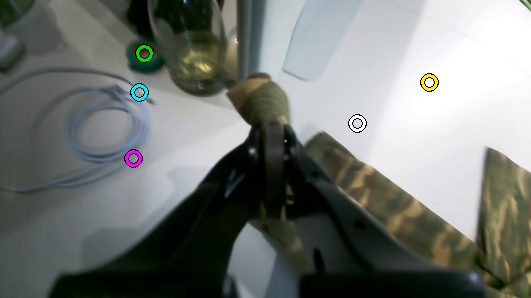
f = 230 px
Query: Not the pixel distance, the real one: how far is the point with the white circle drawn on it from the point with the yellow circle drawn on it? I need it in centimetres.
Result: Around 15.4 centimetres
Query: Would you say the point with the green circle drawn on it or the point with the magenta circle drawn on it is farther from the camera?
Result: The point with the green circle drawn on it
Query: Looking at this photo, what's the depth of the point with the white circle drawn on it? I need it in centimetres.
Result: Around 32.4 centimetres
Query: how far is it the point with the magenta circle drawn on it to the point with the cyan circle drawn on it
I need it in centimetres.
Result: Around 9.9 centimetres
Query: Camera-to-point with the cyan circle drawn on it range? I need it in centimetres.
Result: Around 31.7 centimetres
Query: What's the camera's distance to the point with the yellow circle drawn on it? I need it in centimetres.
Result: Around 36.1 centimetres
